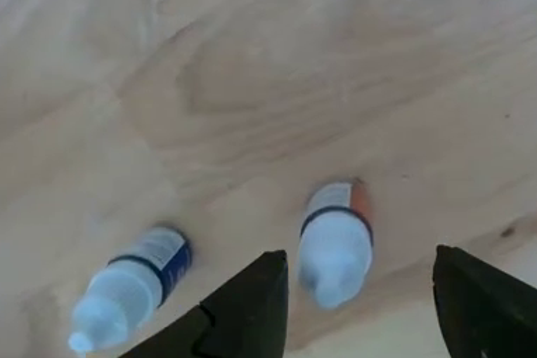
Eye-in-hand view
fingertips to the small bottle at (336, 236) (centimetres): left 0.5, up 0.7, back 0.2
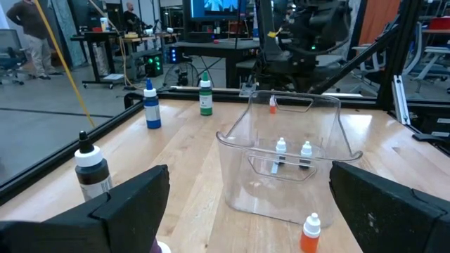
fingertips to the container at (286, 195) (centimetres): right 6.3, down 11.8, forward 13.9
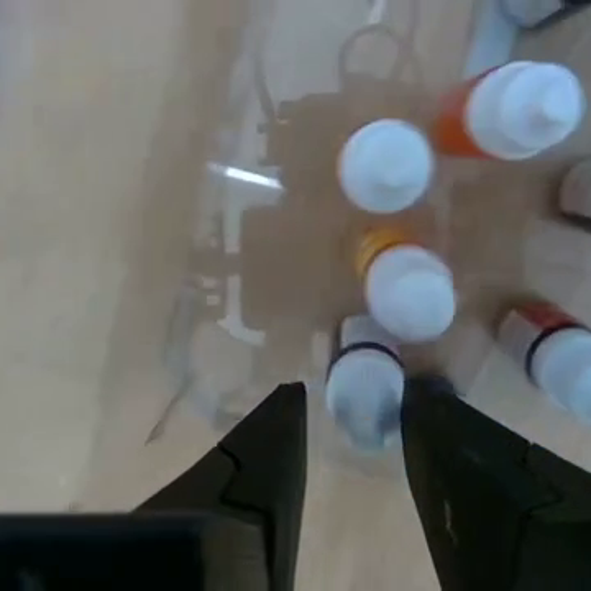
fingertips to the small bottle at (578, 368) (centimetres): right 4.8, up 0.5, forward 0.2
